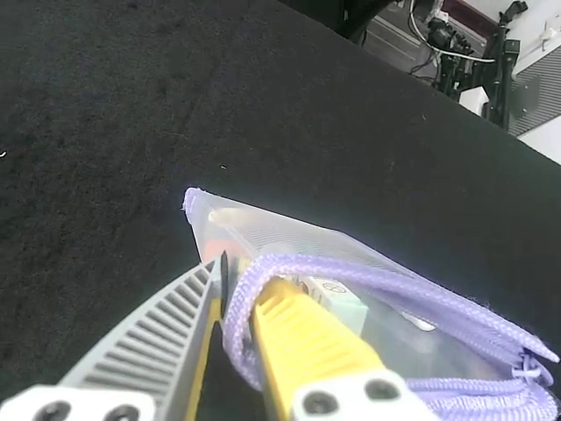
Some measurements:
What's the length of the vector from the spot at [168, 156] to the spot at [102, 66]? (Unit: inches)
3.3 in
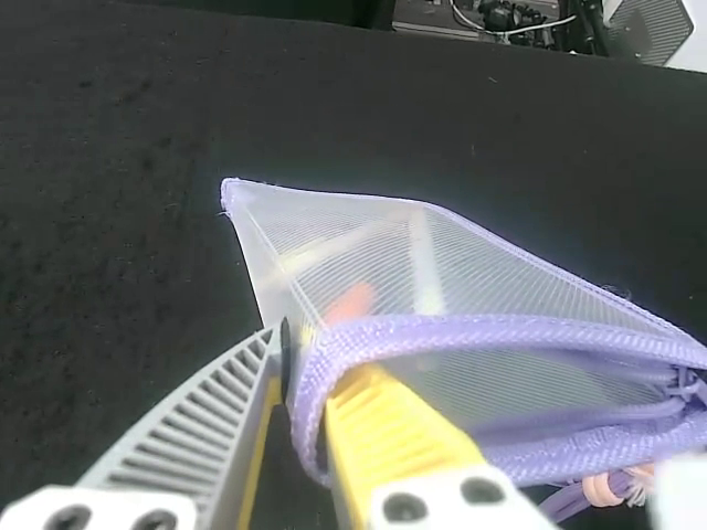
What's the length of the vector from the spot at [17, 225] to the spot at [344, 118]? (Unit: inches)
7.9 in
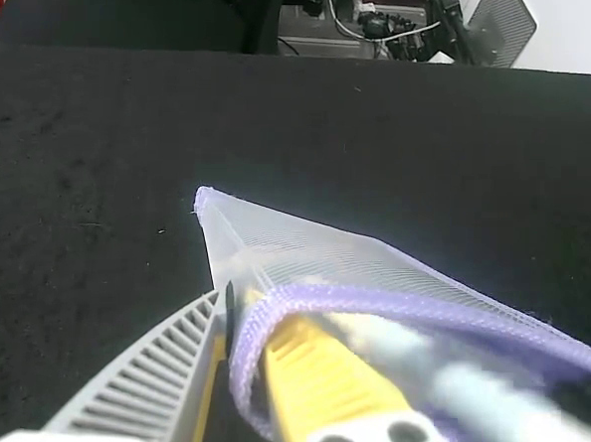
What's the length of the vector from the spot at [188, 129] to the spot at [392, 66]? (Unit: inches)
7.4 in
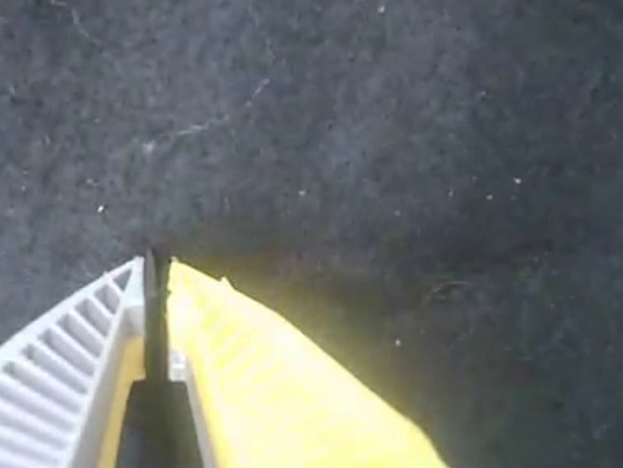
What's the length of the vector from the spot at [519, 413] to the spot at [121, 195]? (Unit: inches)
3.2 in
